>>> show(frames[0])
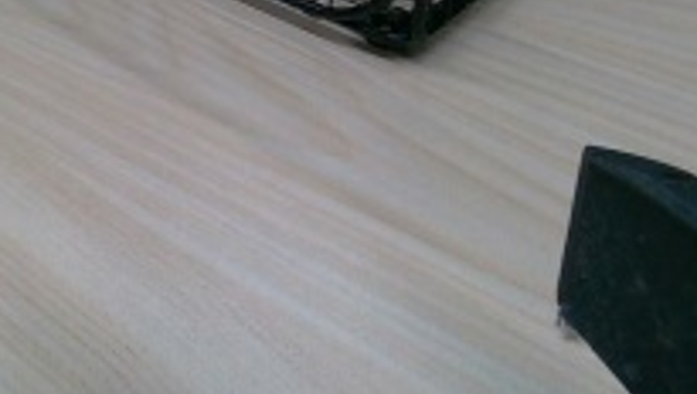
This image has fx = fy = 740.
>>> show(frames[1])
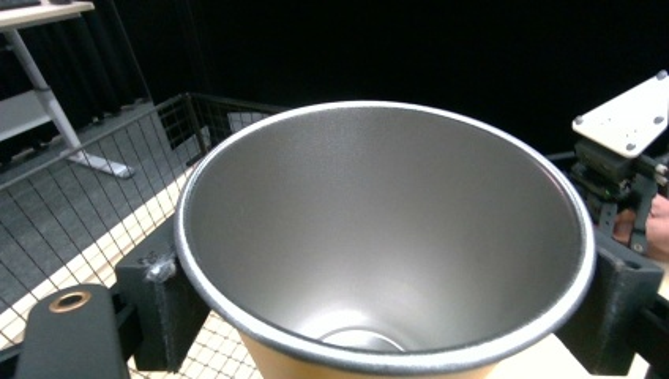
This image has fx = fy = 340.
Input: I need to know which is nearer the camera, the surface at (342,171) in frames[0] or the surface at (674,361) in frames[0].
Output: The nearer one is the surface at (674,361) in frames[0].
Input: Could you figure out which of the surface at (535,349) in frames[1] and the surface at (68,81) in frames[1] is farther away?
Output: The surface at (68,81) in frames[1], I'd say.
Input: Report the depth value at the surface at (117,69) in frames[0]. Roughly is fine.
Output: Maybe 0.21 m.
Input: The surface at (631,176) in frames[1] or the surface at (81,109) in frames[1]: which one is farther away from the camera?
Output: The surface at (81,109) in frames[1] is the farther one.
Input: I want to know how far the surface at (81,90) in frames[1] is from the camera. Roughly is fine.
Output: 2.02 m from the camera.
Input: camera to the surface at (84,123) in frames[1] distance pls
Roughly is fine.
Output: Somewhere near 2.08 m.
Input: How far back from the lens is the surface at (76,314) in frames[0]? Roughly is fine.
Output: Around 0.15 m.
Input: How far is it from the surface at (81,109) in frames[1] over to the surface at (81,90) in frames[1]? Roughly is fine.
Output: Roughly 0.11 m in a straight line.
